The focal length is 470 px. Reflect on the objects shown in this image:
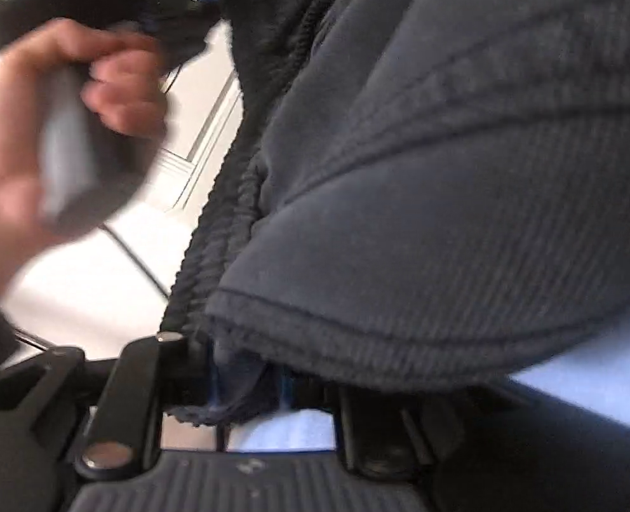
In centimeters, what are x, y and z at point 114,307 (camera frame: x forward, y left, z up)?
(134.2, 60.0, -16.6)

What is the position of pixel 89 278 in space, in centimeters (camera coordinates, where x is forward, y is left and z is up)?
(130.5, 66.7, -7.8)

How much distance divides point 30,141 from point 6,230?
0.143ft

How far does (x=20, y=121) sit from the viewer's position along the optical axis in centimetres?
17.6

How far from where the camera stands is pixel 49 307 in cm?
126.2

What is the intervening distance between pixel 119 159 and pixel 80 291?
4.194 ft

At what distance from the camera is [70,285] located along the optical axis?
1.28m

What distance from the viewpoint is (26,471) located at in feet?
0.16

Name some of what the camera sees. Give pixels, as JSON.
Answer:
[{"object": "garment", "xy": [513, 114]}]

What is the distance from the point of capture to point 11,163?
0.18m

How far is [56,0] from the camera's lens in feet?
0.61

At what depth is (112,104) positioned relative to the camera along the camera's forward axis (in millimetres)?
181

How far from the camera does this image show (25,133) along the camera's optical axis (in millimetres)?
178
